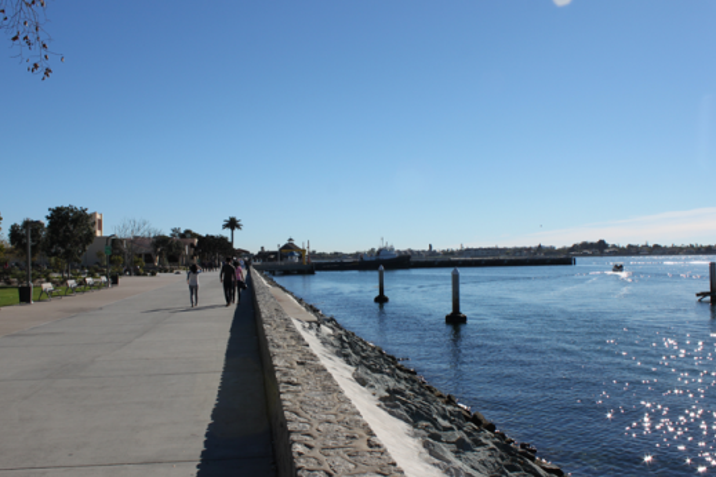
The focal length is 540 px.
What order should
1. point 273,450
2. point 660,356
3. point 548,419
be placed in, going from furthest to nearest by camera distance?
point 660,356 → point 548,419 → point 273,450

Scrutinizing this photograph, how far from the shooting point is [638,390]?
44.0 ft

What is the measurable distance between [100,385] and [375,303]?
32.9 meters

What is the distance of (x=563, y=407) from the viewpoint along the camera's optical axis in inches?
463

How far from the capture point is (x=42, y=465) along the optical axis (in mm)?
4385

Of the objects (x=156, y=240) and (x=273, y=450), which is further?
(x=156, y=240)

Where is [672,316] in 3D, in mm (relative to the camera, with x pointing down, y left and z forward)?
(4426, -17763, 30881)

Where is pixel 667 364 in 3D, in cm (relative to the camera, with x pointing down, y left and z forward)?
(390, -951, 1678)

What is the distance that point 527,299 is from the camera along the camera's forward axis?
42104mm

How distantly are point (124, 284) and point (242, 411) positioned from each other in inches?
1243

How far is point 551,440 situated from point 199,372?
20.7ft

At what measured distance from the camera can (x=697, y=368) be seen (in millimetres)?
16138

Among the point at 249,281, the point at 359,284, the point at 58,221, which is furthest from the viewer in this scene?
the point at 359,284

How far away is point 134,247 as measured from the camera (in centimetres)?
7860

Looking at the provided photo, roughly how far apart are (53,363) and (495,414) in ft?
27.5

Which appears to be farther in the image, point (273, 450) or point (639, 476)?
point (639, 476)

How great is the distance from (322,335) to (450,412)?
5473 mm

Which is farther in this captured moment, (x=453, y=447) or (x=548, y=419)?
(x=548, y=419)

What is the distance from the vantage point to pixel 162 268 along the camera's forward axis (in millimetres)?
66104

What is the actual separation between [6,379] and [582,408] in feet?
35.4

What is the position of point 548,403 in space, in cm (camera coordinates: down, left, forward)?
(368, -423, 1205)

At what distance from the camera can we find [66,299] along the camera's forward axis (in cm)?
2185

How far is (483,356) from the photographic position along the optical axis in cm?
1809
